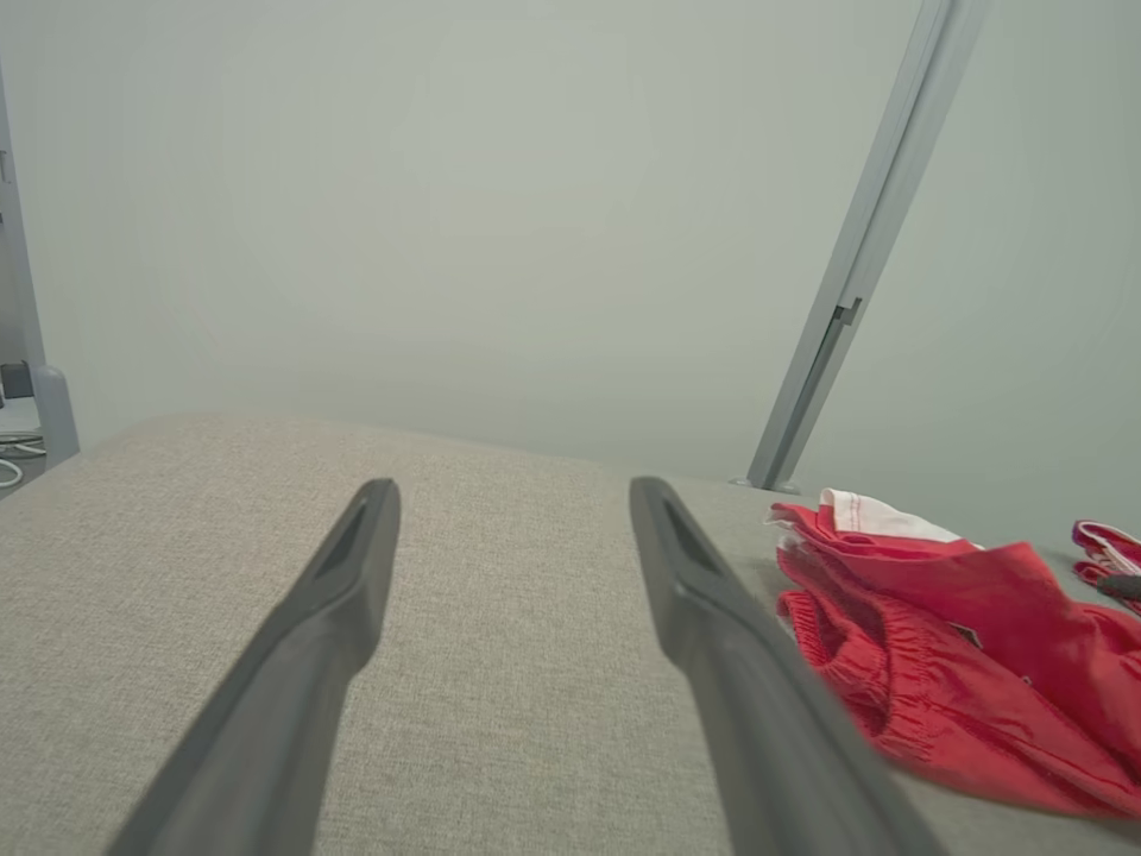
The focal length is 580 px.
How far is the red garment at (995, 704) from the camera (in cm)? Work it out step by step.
Real span ≈ 10.8 cm
Opposite edges: (979, 794), (1024, 544)
Span in the image = √((1024 − 979)² + (794 − 544)²) = 254 px
Depth = focal length × real span / span in the image = 580 × 10.8 / 254 = 24.7 cm
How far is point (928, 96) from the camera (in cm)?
61.3
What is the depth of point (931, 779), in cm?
24.1
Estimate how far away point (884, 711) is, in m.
0.244
